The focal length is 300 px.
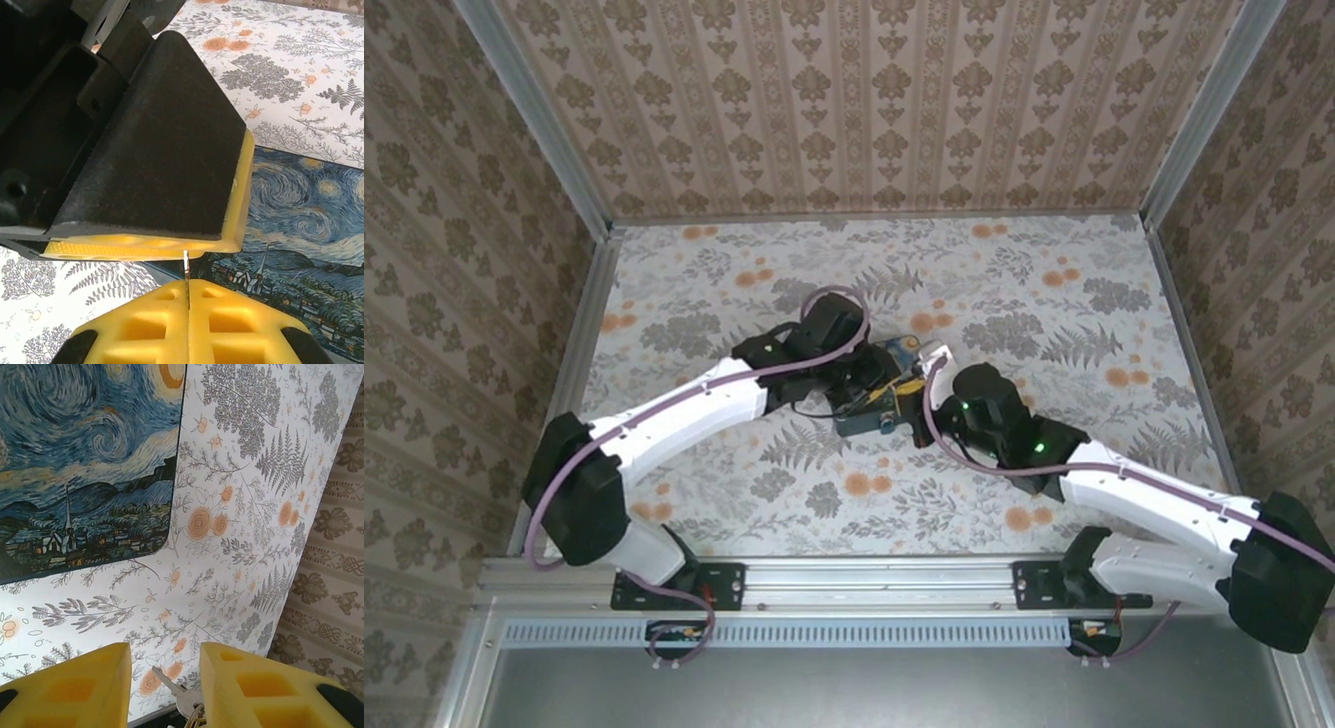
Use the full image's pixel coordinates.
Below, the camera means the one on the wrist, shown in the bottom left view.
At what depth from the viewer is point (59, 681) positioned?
0.068 metres

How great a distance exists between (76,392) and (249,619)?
464 mm

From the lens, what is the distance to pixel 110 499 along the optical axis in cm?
16.0

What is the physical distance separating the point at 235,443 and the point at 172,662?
28.5 cm

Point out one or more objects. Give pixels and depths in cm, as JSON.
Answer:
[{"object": "starry-night box", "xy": [52, 462], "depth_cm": 13.1}]

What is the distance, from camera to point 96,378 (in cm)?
13.5

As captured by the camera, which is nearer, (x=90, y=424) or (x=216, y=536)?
(x=90, y=424)

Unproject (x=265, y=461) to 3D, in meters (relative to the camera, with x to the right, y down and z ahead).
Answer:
(0.113, -0.115, 0.408)

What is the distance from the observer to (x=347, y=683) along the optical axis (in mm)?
573

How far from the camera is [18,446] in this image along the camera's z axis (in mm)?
119

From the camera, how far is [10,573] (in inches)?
5.18

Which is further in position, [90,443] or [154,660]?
[154,660]

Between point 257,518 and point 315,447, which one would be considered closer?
point 257,518

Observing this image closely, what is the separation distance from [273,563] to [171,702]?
0.912 feet

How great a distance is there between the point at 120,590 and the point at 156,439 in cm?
16.0

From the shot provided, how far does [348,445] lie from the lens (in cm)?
62.1

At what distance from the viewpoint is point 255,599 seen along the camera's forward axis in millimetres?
511

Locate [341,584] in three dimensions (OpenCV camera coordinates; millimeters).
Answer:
(313, 75, 600)
